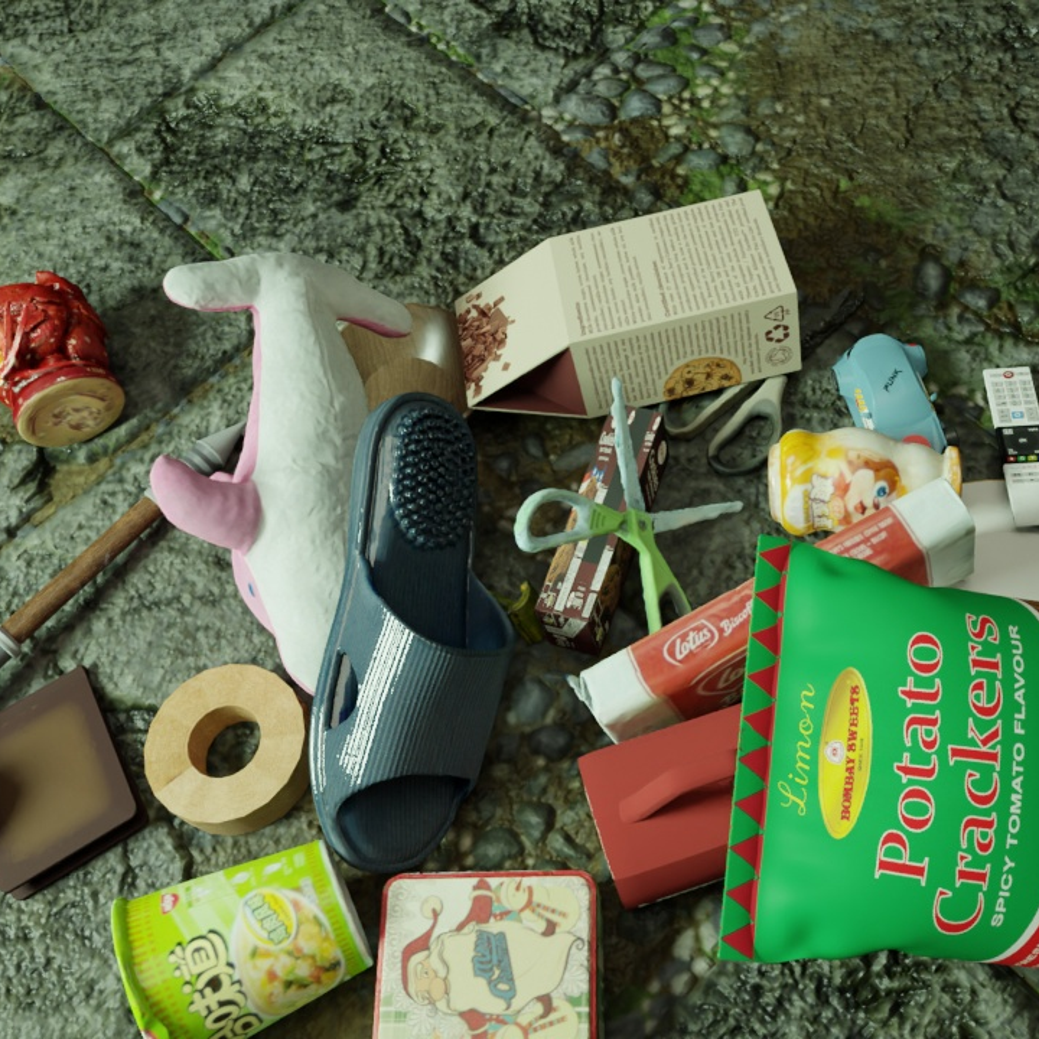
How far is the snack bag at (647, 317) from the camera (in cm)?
83.4
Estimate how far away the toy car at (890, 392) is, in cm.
81.2
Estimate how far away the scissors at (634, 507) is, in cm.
75.1
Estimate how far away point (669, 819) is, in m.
0.629
